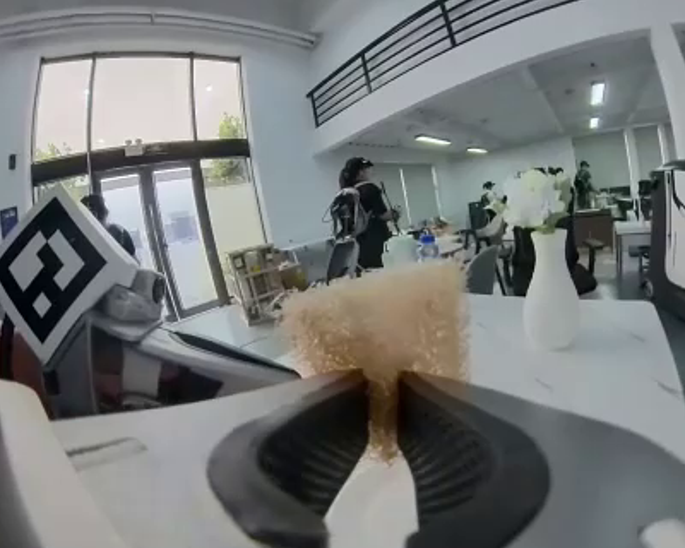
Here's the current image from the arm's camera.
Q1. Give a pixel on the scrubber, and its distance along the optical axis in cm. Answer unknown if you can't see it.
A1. (379,321), 10.7 centimeters

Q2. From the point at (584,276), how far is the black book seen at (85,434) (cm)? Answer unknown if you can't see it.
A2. unknown

